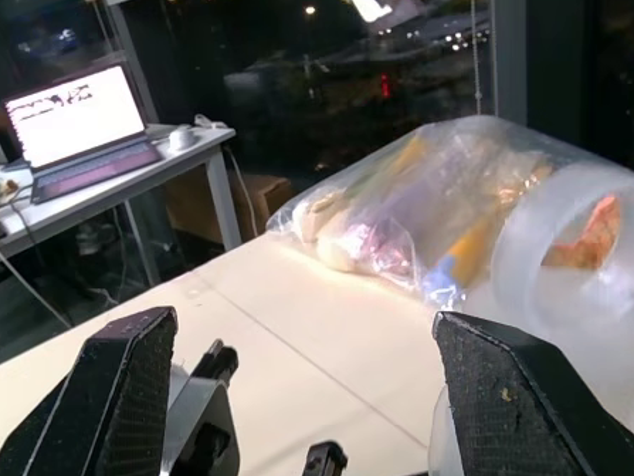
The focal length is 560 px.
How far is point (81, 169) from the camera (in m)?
1.523
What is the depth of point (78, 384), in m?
0.072
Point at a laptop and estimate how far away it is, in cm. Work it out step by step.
Pixel: (73, 151)
Edge pixels: (22, 152), (137, 111)
Size in the image = sqrt((137 - 22)^2 + (152 - 111)^2) = 122 px
True size: about 34.0 cm
Distance = focal length * true size / size in the image = 560 * 34.0 / 122 = 156.1 cm
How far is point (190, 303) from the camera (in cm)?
66.6
